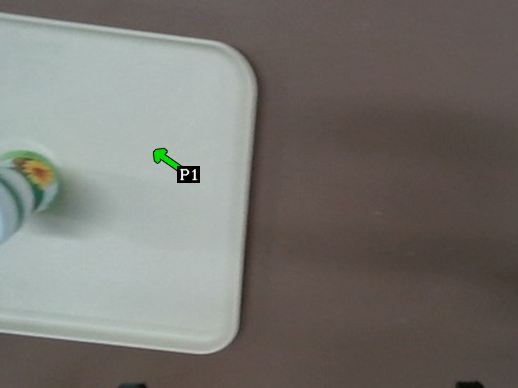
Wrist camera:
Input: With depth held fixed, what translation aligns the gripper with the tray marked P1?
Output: Left 13.3 cm / up 6.3 cm
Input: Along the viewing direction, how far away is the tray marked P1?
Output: 40.9 cm
